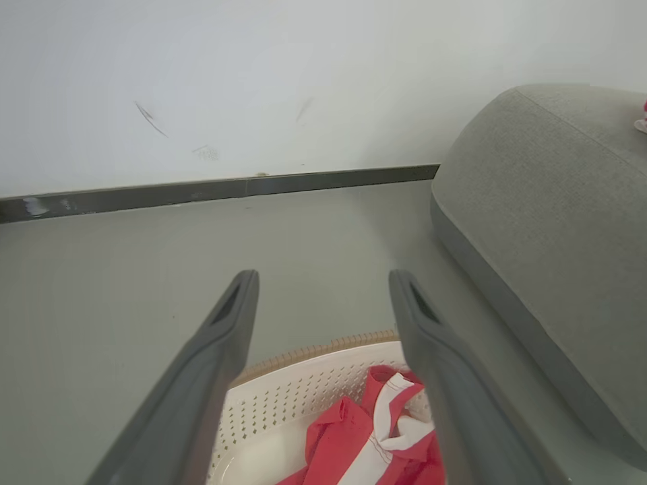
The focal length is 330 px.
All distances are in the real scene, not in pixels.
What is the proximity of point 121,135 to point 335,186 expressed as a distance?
42.8cm

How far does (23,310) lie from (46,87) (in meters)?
0.30

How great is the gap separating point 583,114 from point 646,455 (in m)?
0.41

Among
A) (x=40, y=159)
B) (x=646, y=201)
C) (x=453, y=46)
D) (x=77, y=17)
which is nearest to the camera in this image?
(x=646, y=201)

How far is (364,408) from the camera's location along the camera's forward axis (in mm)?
358

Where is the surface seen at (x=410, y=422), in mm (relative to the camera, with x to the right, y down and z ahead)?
(95, 195, 356)

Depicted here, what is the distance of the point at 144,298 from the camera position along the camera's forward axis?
48.6 cm

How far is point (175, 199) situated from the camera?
62.3cm

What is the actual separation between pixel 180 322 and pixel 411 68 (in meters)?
0.59

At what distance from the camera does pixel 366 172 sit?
0.76 m

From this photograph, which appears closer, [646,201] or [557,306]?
[646,201]

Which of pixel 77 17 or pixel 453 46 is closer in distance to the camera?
pixel 77 17

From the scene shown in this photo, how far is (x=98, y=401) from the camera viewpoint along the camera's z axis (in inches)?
15.16

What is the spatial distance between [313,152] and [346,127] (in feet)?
0.27

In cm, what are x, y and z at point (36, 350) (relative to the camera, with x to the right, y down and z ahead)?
(-36.5, 13.8, 40.9)

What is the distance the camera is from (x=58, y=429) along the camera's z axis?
1.177 feet

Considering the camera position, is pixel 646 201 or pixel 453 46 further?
pixel 453 46

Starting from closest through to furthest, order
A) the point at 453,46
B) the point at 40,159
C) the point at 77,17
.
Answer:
1. the point at 77,17
2. the point at 40,159
3. the point at 453,46

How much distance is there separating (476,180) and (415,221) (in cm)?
21.7

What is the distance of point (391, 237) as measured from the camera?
668mm

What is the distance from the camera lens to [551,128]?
40.7 centimetres

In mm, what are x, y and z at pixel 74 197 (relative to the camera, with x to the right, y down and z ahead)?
(-422, -76, 548)

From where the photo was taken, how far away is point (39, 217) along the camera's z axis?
0.55m
